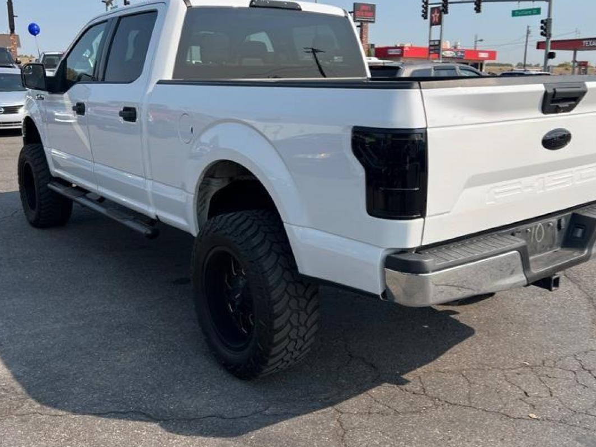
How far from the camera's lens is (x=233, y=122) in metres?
3.22

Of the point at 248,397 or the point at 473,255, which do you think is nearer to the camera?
the point at 473,255

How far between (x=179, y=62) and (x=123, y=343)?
5.82ft

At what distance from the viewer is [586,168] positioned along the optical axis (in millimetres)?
3174

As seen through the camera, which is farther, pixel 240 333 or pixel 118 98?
pixel 118 98

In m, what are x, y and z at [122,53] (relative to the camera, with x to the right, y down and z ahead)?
(-1.27, -1.24, 4.62)

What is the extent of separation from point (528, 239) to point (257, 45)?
7.99 ft

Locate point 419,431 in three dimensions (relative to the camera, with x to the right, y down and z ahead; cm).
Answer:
(55, 93, 286)

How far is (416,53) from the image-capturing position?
65034 mm

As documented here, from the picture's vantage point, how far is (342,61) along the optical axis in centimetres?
491

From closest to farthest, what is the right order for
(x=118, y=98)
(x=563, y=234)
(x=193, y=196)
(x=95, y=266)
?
(x=563, y=234) → (x=193, y=196) → (x=118, y=98) → (x=95, y=266)

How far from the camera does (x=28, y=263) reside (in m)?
5.38

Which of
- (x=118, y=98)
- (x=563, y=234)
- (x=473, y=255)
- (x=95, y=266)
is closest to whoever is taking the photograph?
(x=473, y=255)

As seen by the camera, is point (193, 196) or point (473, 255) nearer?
point (473, 255)

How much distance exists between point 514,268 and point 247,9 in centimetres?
277

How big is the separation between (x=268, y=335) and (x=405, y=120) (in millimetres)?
1242

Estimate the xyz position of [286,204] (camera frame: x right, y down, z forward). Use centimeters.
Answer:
(-5, -9, 292)

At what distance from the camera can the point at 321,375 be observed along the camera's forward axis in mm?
3397

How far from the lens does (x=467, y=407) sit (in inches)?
120

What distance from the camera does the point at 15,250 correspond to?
5.77m

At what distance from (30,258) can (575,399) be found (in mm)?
4397

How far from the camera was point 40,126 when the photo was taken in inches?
243

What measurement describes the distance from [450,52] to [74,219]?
206 feet
